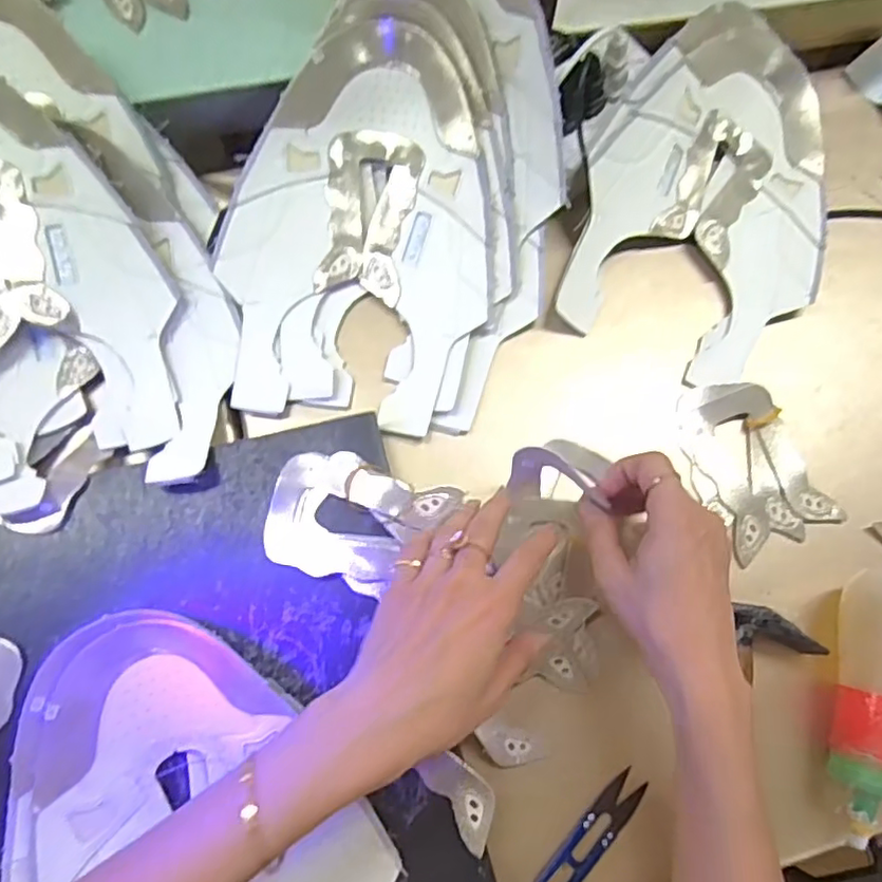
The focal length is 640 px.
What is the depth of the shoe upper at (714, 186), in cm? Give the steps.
Edge pixels: (759, 14), (683, 380)
Physical span ~ 25.9 cm
Apparent span = sqrt((759 - 683)**2 + (380 - 14)**2) = 374 px
Depth = focal length * physical span / apparent span = 640 * 25.9 / 374 = 44.3 cm
